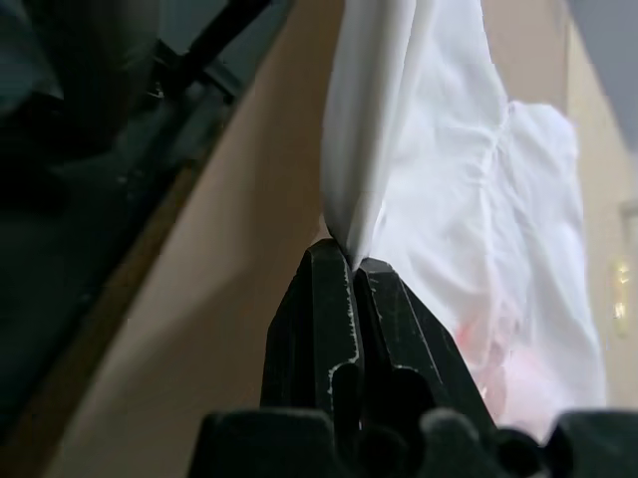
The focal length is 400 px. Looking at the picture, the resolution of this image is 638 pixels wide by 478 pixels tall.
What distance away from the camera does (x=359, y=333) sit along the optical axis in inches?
2.47

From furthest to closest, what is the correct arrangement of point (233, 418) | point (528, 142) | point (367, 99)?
1. point (528, 142)
2. point (367, 99)
3. point (233, 418)

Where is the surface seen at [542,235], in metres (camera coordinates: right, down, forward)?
(0.152, -0.001, 0.262)

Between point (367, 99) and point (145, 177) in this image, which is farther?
point (145, 177)

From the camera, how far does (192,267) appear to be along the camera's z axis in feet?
0.376

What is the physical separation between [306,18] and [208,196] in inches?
4.09

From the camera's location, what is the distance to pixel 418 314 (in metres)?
0.068

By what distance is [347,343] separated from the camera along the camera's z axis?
0.060m

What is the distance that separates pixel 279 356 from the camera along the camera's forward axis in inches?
2.43

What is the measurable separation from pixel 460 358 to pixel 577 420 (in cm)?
1.7

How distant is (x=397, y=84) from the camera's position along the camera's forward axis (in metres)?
0.082

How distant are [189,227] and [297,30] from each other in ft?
0.349

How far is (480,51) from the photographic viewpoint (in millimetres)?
219

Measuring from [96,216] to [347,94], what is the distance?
82.3 cm

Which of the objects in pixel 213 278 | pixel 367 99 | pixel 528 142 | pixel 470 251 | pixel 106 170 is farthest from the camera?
pixel 106 170

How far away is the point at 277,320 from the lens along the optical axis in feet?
0.226

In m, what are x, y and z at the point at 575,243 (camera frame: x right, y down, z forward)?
(0.210, 0.005, 0.315)

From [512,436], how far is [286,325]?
0.037m

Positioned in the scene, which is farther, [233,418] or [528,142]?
[528,142]

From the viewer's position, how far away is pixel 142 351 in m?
0.102

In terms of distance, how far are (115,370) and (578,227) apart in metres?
0.364

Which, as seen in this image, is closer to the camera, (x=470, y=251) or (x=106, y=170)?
(x=470, y=251)

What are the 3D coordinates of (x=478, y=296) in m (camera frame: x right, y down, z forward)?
(0.071, 0.026, 0.171)
